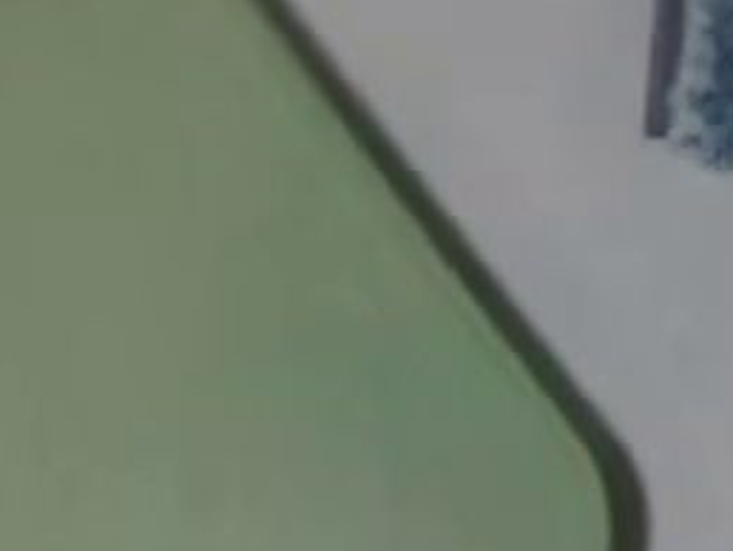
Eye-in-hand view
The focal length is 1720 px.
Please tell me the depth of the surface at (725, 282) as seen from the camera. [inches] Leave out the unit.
15.2

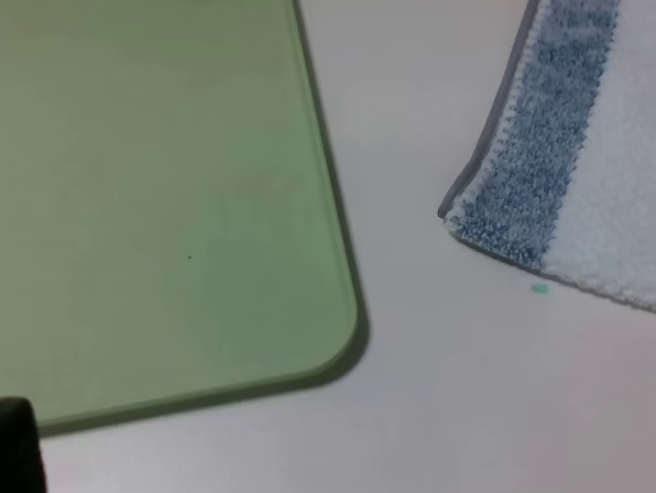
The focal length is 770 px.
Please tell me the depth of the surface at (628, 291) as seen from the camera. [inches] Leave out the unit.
15.5

